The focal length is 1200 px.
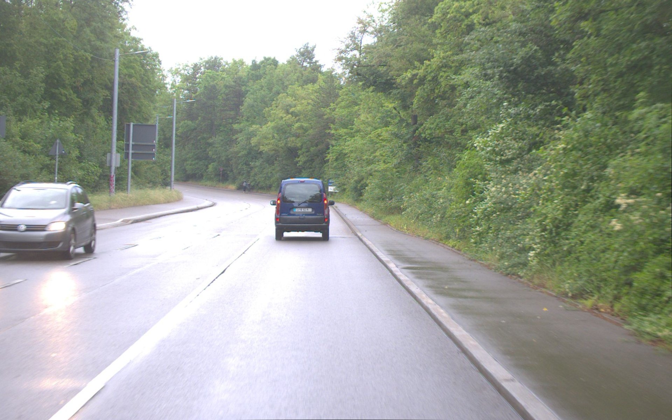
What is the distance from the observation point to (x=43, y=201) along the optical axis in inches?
1053

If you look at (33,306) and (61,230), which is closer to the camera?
(33,306)

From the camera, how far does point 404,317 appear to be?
13.9 meters

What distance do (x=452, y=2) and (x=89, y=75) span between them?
34.9m

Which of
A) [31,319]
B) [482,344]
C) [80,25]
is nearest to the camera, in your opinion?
[482,344]

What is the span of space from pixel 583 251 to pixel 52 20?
55228mm

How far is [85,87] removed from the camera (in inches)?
2796

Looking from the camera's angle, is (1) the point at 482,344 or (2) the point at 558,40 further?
(2) the point at 558,40

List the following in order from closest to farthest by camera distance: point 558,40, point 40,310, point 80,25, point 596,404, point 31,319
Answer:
point 596,404, point 31,319, point 40,310, point 558,40, point 80,25

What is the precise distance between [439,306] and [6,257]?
12.4 metres

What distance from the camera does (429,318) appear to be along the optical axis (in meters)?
14.0

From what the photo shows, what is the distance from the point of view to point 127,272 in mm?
20215

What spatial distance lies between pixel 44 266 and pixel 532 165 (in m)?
9.09

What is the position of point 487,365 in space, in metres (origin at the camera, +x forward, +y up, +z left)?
(9.97, -1.32, -1.28)

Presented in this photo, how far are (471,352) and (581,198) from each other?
6.80m

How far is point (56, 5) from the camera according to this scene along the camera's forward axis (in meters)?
67.1

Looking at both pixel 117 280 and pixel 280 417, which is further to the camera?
pixel 117 280

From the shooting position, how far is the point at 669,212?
1313 cm

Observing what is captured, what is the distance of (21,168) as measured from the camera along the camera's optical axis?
3234 centimetres

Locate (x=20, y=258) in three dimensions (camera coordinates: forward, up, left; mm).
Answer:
(23350, -1027, 6093)

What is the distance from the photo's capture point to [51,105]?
2372 inches

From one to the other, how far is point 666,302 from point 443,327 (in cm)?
237

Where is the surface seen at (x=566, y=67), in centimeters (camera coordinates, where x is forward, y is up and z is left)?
(2145, 246, -416)
